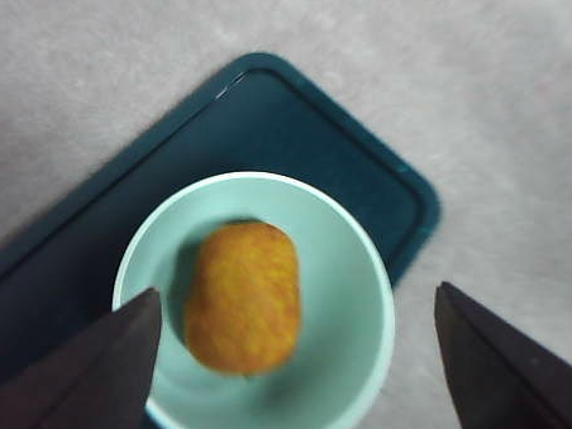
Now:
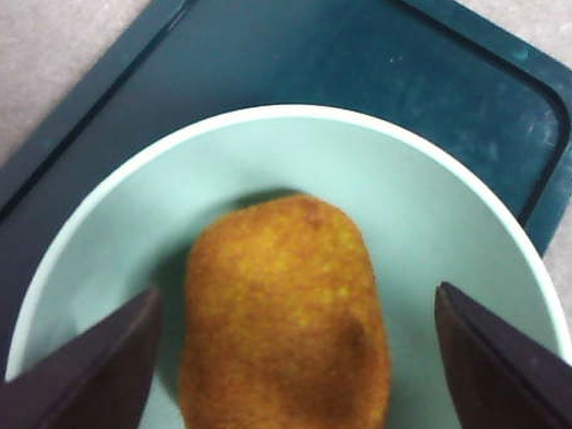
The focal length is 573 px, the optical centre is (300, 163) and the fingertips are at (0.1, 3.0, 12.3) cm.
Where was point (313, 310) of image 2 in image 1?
[266, 278]
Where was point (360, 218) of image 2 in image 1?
[295, 238]
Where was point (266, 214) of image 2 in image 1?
[247, 229]
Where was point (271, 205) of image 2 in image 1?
[250, 225]
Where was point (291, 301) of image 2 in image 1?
[255, 273]
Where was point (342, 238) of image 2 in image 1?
[286, 248]
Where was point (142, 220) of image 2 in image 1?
[179, 223]
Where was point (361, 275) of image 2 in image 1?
[293, 266]
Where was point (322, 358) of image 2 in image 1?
[267, 303]
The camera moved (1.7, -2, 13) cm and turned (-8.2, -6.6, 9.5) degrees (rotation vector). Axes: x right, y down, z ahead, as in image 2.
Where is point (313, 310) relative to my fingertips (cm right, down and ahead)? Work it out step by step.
Same point in image 1: (266, 278)
Lens distortion: small
With the camera's turn undone = (266, 278) rotated by (8.2, 6.6, -9.5) degrees = (344, 193)
Shift in y = 193 − 310 = -117 px
Pixels from centre = 193 − 163 = 30 px
Depth = (focal length × move down − pixels from centre × move ahead) ÷ shift = (573 × (-2) − 30 × 13) ÷ (-117) = (-1146 − 390) ÷ (-117) = -1536 ÷ (-117) = 13.1 cm
Right of the camera = (x − centre x) × depth ÷ focal length = (313 − 300) × 13.1 ÷ 573 = 0.3 cm
Down from the camera = (y − centre y) × depth ÷ focal length = (310 − 163) × 13.1 ÷ 573 = 3.4 cm
From the fingertips = (right, down, depth) − fingertips = (0.3, 3.4, 13.1) − (0.1, 3.0, 12.3) = (0.2, 0.4, 0.8) cm
Between the fingers? maybe
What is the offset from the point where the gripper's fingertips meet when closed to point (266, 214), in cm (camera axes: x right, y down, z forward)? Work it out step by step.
Same point in image 1: (247, 229)
Lens distortion: small
With the camera's turn undone = (247, 229) rotated by (8.2, 6.6, -9.5) degrees = (318, 149)
Shift in y = 149 − 214 = -65 px
Pixels from centre = 149 − 163 = -14 px
Depth = (focal length × move down − pixels from centre × move ahead) ÷ shift = (573 × (-2) − (-14) × 13) ÷ (-65) = (-1146 − (-182)) ÷ (-65) = -964 ÷ (-65) = 14.8 cm
Right of the camera = (x − centre x) × depth ÷ focal length = (266 − 300) × 14.8 ÷ 573 = -0.9 cm
Down from the camera = (y − centre y) × depth ÷ focal length = (214 − 163) × 14.8 ÷ 573 = 1.3 cm
From the fingertips = (right, down, depth) − fingertips = (-0.9, 1.3, 14.8) − (0.1, 3.0, 12.3) = (-1.0, -1.7, 2.5) cm
Between the fingers? no
